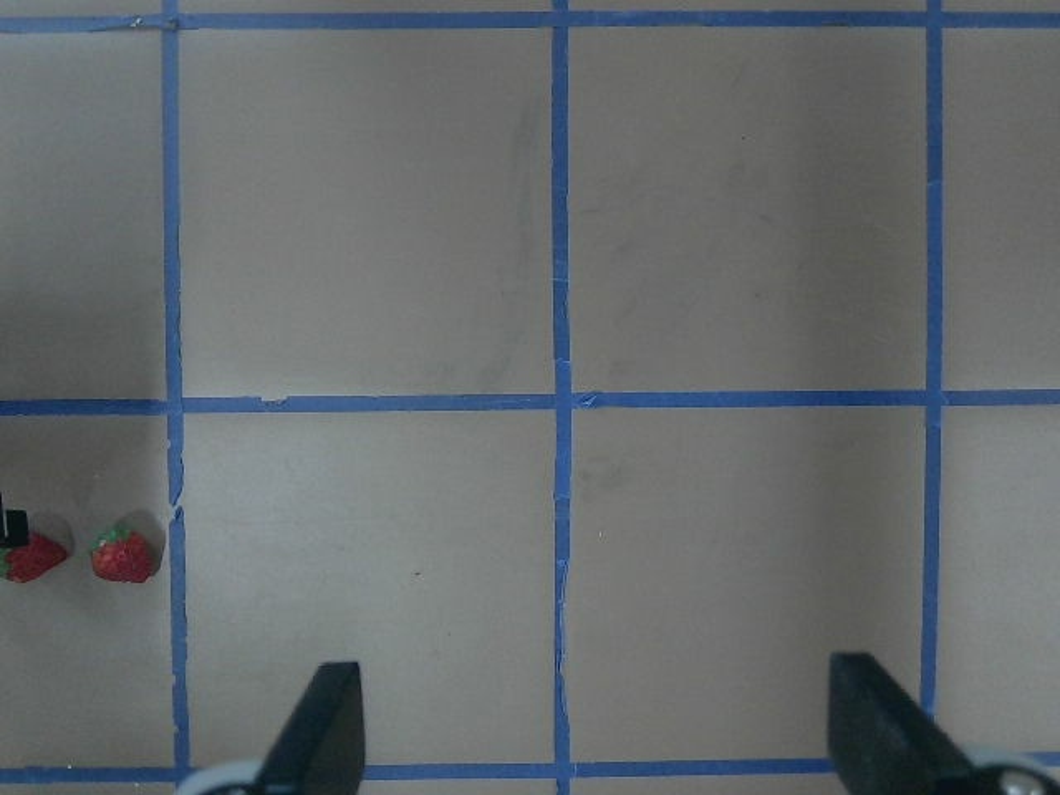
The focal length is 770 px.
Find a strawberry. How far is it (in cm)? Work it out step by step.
Position in the image: (123, 558)
Endpoints: (122, 527), (122, 580)
Apparent size = 580 - 527 = 53 px
Actual size ~ 3.2 cm
Distance = focal length * actual size / apparent size = 770 * 3.2 / 53 = 46.5 cm
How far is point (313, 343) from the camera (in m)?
0.48
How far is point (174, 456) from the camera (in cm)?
48.6
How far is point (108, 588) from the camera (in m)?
0.49
